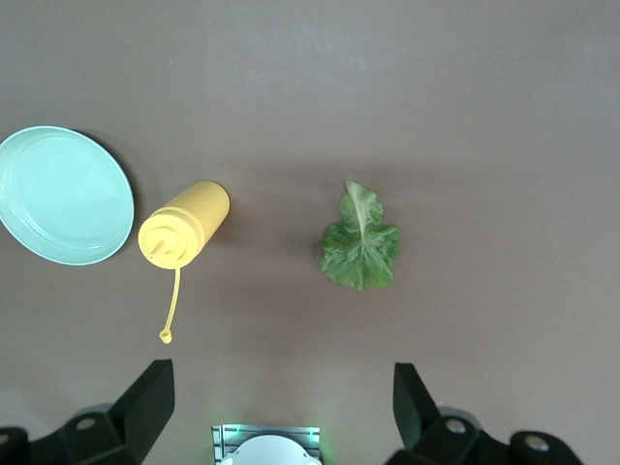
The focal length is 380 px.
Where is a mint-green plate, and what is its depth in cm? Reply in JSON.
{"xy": [65, 191], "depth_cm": 53.6}
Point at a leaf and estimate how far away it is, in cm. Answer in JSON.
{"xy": [360, 246], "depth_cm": 54.1}
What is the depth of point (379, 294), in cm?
59.1
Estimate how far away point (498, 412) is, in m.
0.67
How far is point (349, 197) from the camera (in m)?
0.53
